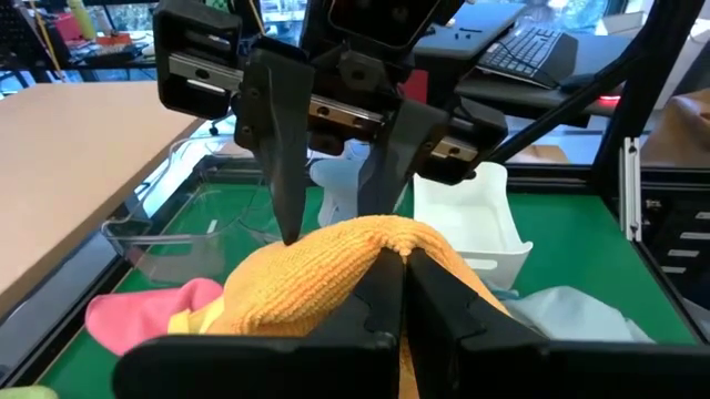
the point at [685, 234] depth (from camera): 0.605 m
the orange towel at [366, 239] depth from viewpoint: 0.102 m
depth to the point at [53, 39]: 1.800 m
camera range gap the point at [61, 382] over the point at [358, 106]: 0.199 m
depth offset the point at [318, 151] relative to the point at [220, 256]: -0.254 m
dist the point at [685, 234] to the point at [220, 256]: 0.749 m
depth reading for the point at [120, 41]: 1.971 m
